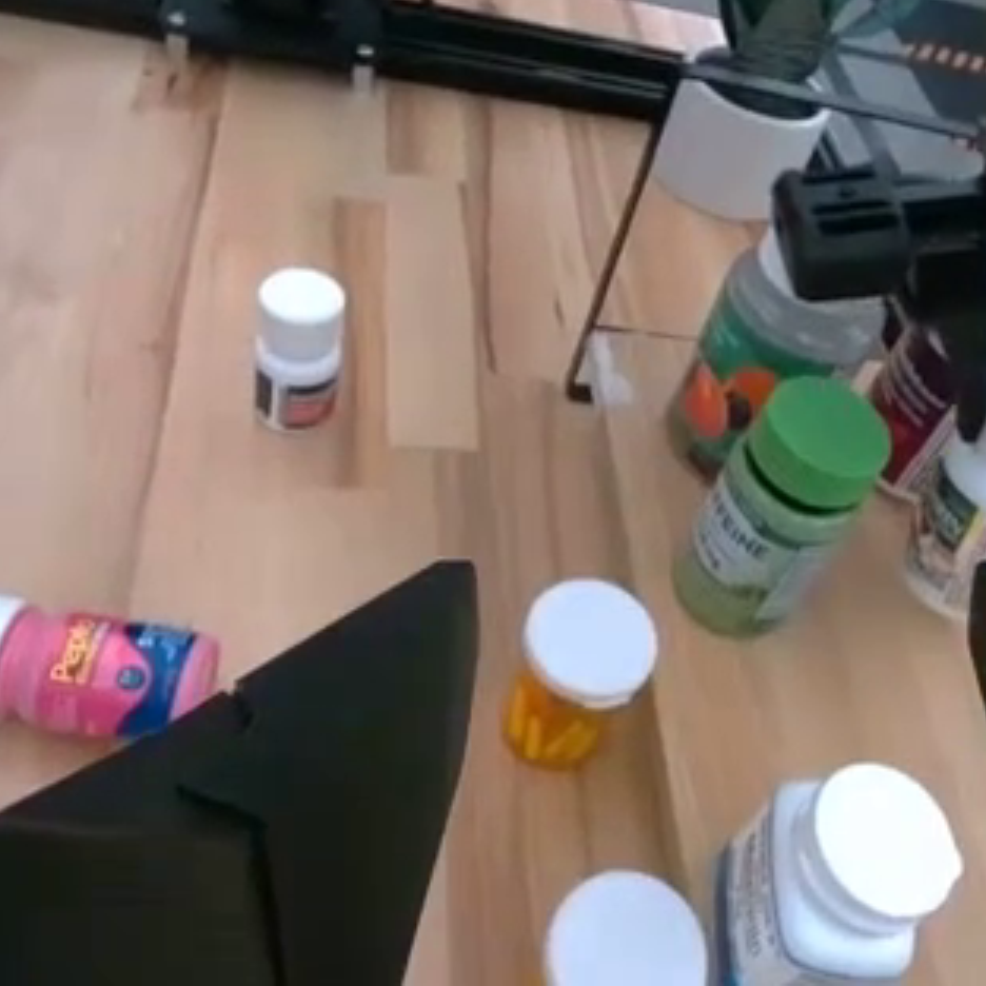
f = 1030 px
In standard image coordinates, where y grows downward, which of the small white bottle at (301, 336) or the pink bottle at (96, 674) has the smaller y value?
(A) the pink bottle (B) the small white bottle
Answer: (B) the small white bottle
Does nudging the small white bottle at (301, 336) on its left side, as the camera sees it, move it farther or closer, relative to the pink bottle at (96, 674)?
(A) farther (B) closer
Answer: (A) farther
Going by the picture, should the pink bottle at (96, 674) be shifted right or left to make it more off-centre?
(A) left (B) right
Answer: (A) left
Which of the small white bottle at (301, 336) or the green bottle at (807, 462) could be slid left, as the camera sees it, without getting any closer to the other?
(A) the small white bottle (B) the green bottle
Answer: (A) the small white bottle
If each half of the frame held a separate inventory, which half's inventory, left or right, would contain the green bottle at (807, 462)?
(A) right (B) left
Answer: (A) right
